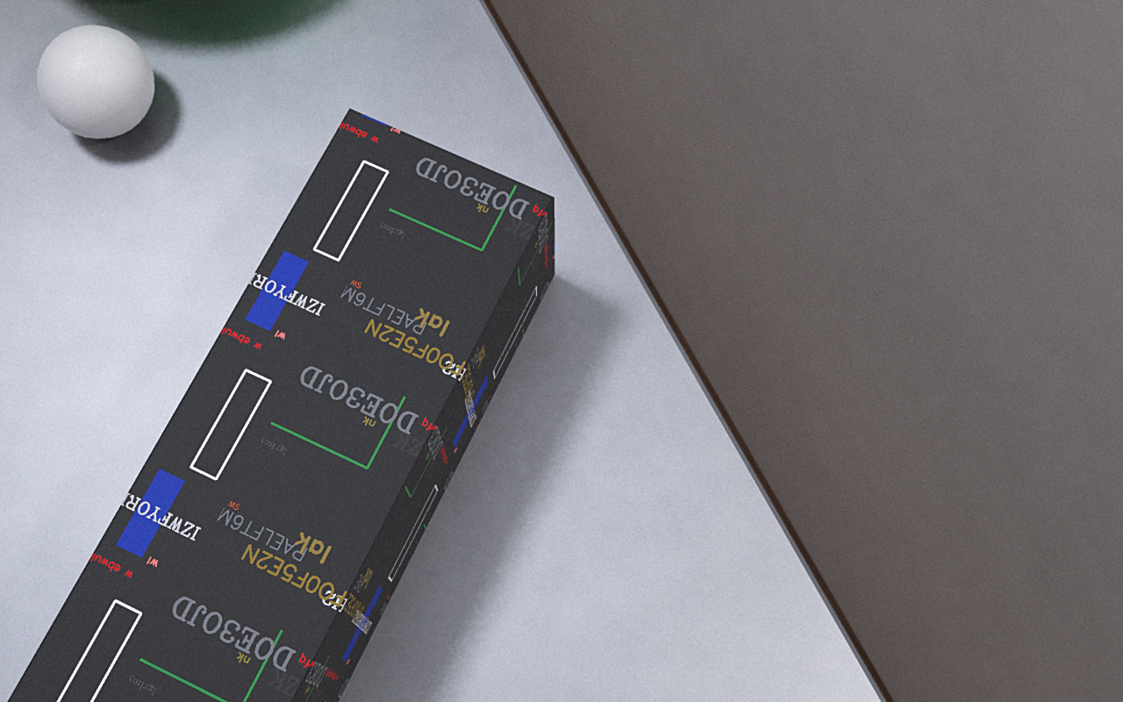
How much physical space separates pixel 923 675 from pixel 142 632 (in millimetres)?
976

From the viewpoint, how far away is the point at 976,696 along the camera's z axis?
112.8 cm

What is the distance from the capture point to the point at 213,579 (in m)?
0.398

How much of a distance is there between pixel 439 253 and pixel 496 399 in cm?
7.5

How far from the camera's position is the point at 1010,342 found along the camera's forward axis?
2.556 feet

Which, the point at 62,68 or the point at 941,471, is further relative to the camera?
the point at 941,471

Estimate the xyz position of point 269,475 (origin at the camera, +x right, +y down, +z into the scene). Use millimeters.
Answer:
(-85, 36, 407)

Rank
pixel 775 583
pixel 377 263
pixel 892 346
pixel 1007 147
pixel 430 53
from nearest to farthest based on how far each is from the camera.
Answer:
pixel 377 263, pixel 775 583, pixel 430 53, pixel 1007 147, pixel 892 346

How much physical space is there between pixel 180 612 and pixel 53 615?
0.091 metres

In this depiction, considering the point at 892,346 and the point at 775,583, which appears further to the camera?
the point at 892,346

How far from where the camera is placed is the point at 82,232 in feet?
1.652

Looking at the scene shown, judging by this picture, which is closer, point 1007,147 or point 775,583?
point 775,583

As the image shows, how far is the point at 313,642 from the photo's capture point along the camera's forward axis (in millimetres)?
392

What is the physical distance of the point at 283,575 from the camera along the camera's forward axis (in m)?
0.398

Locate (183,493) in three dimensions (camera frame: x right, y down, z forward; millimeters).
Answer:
(-110, 41, 405)

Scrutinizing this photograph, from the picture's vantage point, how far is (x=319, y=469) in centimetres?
40.8

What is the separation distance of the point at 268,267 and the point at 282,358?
0.030 m

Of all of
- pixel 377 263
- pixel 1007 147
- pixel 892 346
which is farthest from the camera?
pixel 892 346

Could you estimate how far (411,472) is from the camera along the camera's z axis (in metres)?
0.408

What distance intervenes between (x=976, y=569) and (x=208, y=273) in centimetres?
67.6

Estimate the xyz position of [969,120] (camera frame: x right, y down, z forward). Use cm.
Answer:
(20.6, -11.7, 70.7)

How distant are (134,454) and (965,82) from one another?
441 millimetres

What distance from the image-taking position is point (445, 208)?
0.433m
